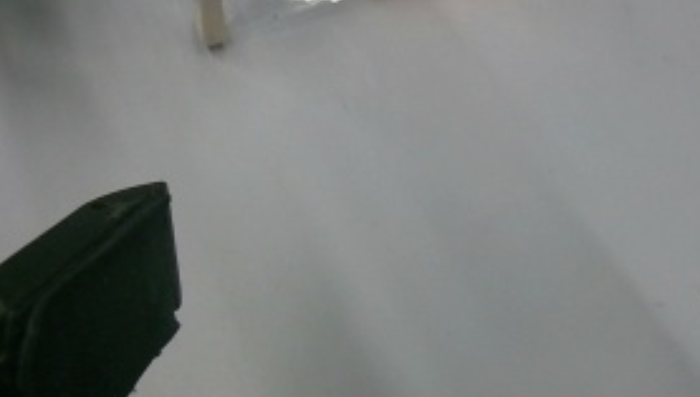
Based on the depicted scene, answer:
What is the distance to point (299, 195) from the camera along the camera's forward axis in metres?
0.22

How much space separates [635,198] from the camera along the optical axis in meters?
0.22

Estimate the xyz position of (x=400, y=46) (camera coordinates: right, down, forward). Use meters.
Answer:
(0.024, -0.072, 0.258)

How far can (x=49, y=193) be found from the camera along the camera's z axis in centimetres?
21.9

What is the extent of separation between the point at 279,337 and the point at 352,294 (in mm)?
29

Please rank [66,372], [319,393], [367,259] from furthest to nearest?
[367,259] > [319,393] > [66,372]

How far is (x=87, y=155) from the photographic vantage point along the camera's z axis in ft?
0.75

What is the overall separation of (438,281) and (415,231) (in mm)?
22

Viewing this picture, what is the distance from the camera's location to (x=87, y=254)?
0.222 feet

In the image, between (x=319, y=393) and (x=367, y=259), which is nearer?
(x=319, y=393)

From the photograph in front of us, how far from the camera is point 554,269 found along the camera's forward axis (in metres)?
0.20

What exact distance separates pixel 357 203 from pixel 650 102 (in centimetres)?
14.6

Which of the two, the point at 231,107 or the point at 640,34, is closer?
the point at 231,107

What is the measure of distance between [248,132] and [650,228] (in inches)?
6.64

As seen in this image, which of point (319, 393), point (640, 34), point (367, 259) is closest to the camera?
point (319, 393)

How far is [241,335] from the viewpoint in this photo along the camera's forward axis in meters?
0.19

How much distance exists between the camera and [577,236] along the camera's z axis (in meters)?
0.21

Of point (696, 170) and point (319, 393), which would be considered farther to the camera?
point (696, 170)

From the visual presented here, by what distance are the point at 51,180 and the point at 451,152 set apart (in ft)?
0.52

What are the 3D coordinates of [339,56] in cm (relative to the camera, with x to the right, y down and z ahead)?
(-0.4, -6.6, 25.4)

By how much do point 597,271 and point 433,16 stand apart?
14.5 centimetres

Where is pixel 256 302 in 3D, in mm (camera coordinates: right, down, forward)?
(-32, 36, 199)

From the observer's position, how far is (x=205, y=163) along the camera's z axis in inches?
8.91
